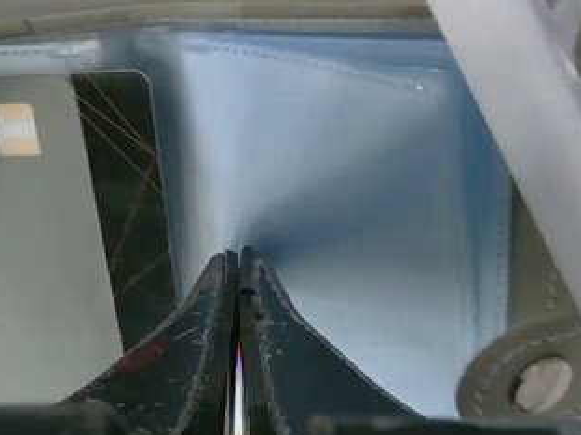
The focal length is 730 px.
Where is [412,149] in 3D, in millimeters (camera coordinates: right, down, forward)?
(21, -12, 126)

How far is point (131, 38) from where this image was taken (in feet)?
0.416

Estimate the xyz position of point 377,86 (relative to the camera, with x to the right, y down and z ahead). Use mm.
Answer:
(15, -22, 123)

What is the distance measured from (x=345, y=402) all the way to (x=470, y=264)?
61 mm

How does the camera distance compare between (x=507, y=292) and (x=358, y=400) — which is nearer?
(x=358, y=400)

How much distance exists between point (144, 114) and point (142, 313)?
44 millimetres

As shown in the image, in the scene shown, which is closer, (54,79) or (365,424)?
(365,424)

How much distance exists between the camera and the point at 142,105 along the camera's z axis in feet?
0.429

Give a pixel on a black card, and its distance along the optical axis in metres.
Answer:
[19,229], 0.145 metres

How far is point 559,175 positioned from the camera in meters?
0.076

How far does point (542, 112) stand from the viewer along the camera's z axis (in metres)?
0.074

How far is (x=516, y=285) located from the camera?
0.133m

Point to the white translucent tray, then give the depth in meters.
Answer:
(539,108), 0.074 meters

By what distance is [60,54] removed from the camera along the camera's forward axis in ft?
0.419

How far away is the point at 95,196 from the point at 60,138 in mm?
13

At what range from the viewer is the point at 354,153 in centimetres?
13.0

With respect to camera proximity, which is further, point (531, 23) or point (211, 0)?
point (211, 0)

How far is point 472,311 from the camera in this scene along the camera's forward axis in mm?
138

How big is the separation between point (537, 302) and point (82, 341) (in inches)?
3.64
